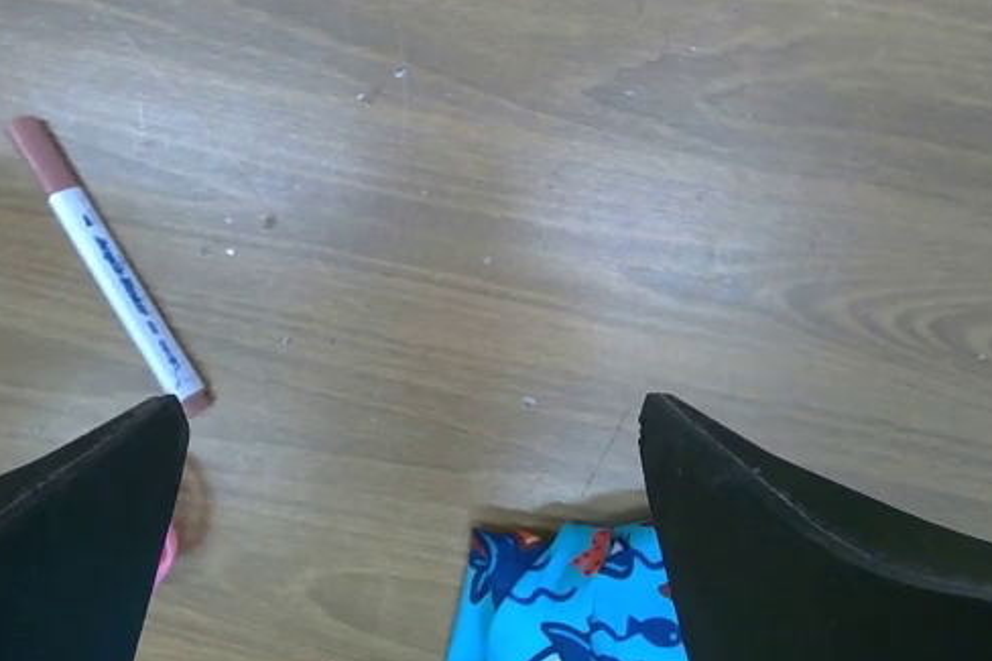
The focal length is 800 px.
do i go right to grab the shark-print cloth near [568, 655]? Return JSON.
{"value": true}
